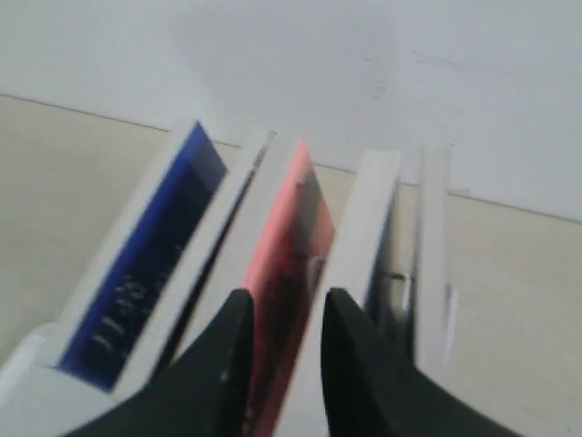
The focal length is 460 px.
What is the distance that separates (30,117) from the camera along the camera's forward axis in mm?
658

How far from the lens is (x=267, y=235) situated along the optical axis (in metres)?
0.22

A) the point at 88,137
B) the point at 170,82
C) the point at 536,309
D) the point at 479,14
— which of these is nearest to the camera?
the point at 479,14

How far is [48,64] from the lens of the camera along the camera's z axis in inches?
22.63

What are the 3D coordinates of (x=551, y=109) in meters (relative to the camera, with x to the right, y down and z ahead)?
(0.188, -0.079, 0.329)

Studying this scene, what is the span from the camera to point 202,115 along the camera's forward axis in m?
0.52

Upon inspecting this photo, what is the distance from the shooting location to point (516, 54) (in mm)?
306

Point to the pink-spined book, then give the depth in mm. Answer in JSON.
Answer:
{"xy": [293, 220], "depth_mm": 248}

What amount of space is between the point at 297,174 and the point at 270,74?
0.21 m

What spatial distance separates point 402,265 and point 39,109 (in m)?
0.56

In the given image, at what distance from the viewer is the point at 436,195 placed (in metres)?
0.21

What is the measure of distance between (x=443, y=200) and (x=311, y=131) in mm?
274

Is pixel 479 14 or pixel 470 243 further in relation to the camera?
pixel 470 243

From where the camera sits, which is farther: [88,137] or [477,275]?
[88,137]

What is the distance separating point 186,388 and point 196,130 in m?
0.22

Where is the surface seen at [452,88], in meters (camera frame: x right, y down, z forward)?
(0.125, -0.100, 0.351)

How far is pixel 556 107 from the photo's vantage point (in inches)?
12.86

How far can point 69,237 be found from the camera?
1.688 ft
